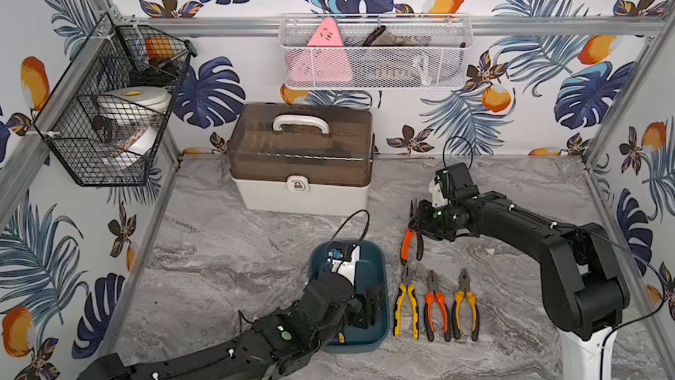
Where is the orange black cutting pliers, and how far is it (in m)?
(465, 291), 0.960 m
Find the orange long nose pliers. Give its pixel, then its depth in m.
(430, 297), 0.957 m
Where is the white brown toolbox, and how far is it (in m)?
(309, 159), 0.924 m
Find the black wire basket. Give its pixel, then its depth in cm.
(108, 118), 82.6 cm
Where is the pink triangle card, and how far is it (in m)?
(324, 60), 0.885 m
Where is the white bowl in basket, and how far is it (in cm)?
(123, 116), 81.9 cm
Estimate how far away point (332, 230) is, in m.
1.088
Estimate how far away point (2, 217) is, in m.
0.626
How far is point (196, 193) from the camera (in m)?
1.158
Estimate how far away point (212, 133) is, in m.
1.209
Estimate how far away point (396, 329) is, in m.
0.910
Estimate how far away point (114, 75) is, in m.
0.985
